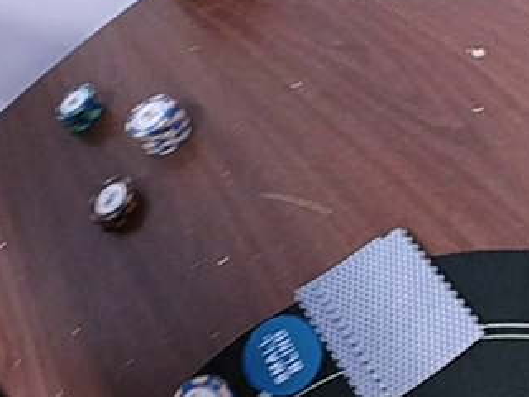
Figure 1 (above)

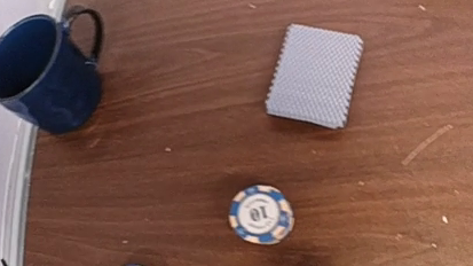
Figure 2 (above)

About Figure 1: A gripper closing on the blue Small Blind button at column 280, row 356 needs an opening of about 0.050 m.
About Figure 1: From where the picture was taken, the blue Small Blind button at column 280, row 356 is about 0.316 m away.
